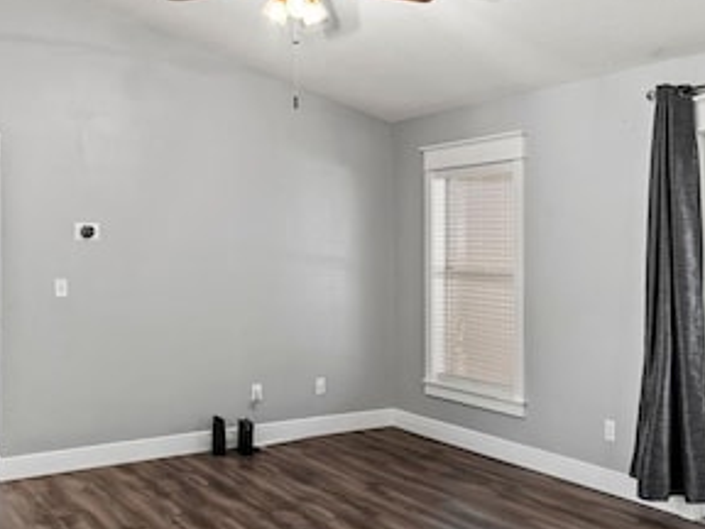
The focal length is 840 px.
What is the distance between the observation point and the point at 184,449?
5979mm

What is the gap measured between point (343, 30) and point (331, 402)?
2923 mm

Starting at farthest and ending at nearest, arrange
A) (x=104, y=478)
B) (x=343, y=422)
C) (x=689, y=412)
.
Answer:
(x=343, y=422) → (x=104, y=478) → (x=689, y=412)

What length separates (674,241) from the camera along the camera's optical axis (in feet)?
14.0

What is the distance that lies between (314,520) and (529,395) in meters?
1.75

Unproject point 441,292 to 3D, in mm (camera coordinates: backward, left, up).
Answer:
(-6399, -697, -215)

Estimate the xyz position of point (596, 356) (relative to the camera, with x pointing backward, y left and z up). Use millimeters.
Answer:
(-4962, -1474, -553)

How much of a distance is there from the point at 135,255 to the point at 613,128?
3260mm

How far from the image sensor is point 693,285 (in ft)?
13.8

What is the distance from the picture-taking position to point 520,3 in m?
4.18

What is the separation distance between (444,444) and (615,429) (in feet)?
5.45

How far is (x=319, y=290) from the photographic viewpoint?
6529 millimetres

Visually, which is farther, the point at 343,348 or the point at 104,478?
the point at 343,348

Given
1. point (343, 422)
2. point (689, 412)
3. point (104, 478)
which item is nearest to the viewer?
point (689, 412)

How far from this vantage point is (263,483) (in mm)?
5239

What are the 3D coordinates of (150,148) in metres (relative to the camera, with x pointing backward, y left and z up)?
(-5.87, 1.39, 0.81)

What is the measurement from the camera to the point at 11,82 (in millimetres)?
5413

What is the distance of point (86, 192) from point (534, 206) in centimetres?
296

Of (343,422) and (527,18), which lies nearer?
(527,18)

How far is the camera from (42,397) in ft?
18.1

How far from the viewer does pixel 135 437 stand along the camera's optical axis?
19.2 ft

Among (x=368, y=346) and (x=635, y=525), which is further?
(x=368, y=346)

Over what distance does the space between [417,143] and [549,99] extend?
1.48m
